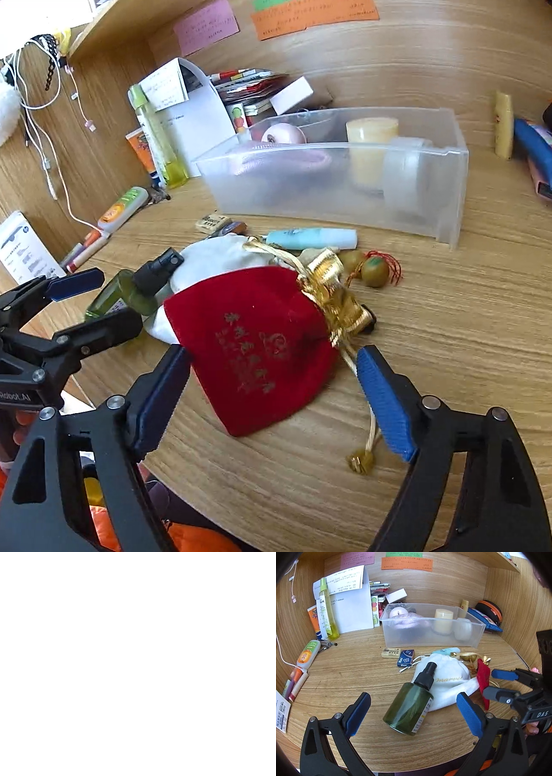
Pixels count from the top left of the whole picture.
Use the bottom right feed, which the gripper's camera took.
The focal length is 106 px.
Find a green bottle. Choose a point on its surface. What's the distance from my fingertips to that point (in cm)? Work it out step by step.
Where the fingertips would meet: at (413, 691), depth ~ 13.1 cm
Green bottle: at (409, 707), depth ~ 9.9 cm
Ahead = object depth - fingertip depth = 9.9 - 13.1 = -3.2 cm
Right of the fingertips ~ -0.5 cm
Down from the fingertips ~ 0.9 cm
Total distance = sqrt(ahead**2 + right**2 + down**2) = sqrt((-3.2)**2 + (-0.5)**2 + 0.9**2) = 3.4 cm
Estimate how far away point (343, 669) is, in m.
0.186
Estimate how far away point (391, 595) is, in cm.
31.5
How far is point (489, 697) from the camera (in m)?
0.110
